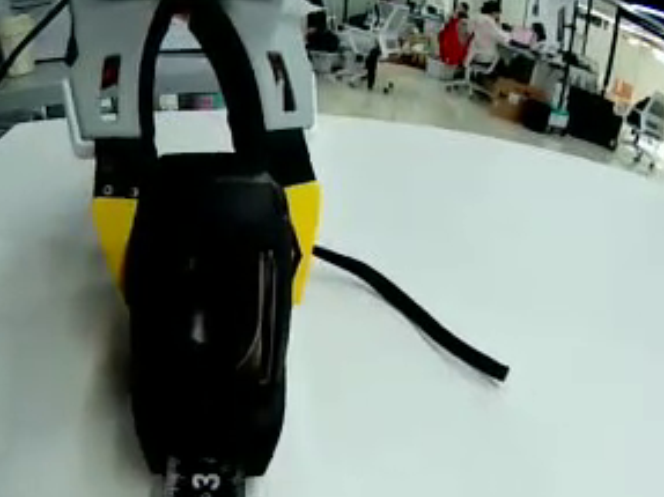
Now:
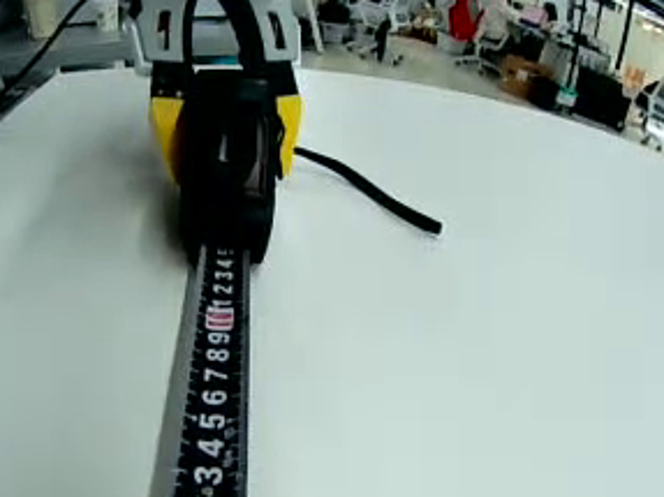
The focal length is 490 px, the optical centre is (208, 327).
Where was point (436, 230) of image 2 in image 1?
[491, 365]
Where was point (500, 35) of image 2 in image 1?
[490, 58]
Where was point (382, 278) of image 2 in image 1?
[428, 460]
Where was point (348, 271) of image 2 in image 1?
[380, 453]
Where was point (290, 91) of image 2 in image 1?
[304, 177]
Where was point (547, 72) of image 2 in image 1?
[537, 94]
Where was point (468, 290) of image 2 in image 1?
[535, 460]
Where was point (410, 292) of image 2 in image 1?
[465, 480]
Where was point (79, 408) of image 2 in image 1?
out of view
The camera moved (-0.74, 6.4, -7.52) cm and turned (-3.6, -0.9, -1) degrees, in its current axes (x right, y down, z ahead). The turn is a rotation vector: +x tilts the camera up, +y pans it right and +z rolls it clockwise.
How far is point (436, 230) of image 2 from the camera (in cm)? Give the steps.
In image 1: (491, 365)
Lens distortion: too large to triangulate
Depth ≈ 26.1 cm
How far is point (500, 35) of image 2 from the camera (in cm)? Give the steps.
In image 1: (490, 58)
Lens distortion: too large to triangulate
Depth ≈ 349.8 cm
